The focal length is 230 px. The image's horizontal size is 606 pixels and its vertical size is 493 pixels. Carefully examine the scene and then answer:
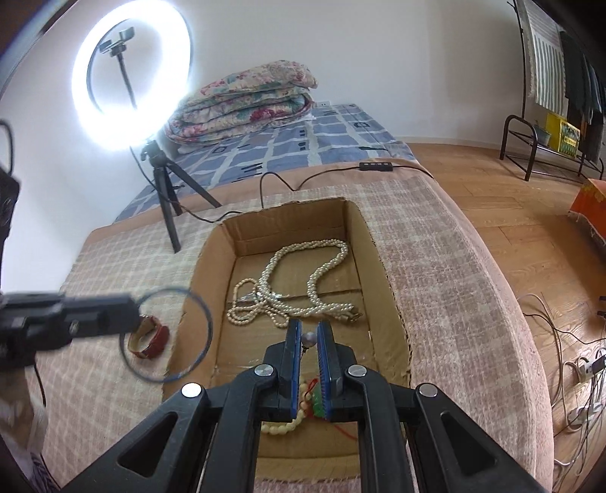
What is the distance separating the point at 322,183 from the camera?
1.400 feet

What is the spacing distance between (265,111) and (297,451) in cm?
113.1

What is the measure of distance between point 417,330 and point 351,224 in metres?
0.140

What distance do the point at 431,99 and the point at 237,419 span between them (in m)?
1.809

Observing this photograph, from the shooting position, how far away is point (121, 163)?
2.177 feet

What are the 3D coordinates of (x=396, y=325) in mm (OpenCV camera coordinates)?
(64, 43, 152)

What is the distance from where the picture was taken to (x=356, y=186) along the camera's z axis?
15.49 inches

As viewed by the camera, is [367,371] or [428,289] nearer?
[367,371]

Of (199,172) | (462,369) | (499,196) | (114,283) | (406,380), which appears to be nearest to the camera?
(406,380)

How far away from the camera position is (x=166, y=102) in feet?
0.759

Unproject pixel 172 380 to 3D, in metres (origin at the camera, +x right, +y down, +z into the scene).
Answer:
(-0.104, 0.092, 0.145)

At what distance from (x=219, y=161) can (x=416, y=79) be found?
137.6cm

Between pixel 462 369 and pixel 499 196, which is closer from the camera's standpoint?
pixel 462 369

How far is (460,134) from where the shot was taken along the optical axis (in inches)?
49.87

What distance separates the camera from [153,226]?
45.6 centimetres

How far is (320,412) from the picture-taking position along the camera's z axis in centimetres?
15.5

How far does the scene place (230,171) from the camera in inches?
24.59
